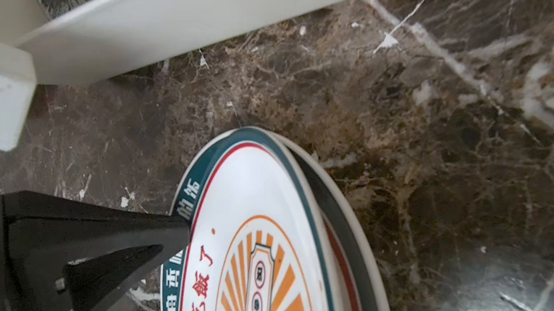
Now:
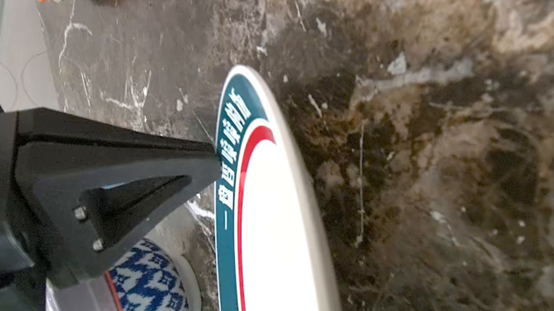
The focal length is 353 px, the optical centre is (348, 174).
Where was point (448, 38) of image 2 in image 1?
[340, 142]
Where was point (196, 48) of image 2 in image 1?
[146, 154]
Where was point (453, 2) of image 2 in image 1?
[341, 122]
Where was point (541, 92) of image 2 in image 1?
[392, 168]
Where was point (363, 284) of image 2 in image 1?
out of view
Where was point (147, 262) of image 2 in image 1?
out of view
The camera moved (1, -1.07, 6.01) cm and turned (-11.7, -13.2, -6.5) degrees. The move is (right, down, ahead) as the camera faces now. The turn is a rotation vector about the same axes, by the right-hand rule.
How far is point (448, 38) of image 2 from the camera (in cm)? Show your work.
Match in image 1: (340, 142)
Lens distortion: small, but non-square pixels can throw off triangulation
Depth by eye ≈ 9.7 cm
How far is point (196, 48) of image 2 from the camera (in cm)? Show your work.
Match in image 1: (146, 154)
Lens distortion: small, but non-square pixels can throw off triangulation
Depth by eye ≈ 20.0 cm
